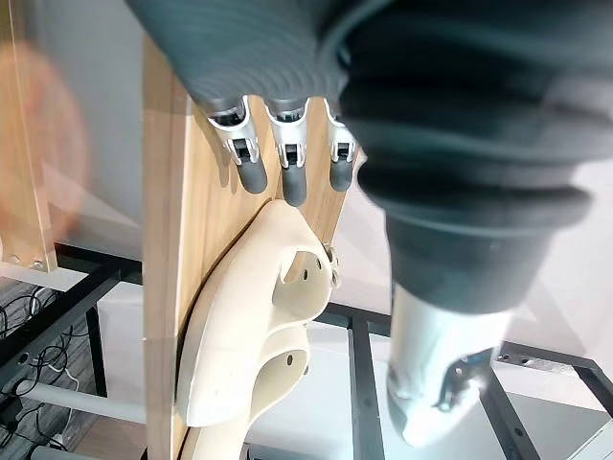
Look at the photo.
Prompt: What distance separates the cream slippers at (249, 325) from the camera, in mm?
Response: It's roughly 142 millimeters from the lens.

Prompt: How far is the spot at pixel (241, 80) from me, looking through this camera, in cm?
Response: Around 7.0 centimeters.

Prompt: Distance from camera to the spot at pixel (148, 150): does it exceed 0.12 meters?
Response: No

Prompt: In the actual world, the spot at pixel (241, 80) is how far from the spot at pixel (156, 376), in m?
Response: approx 0.127 meters

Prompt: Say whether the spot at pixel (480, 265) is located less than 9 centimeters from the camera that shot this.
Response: Yes

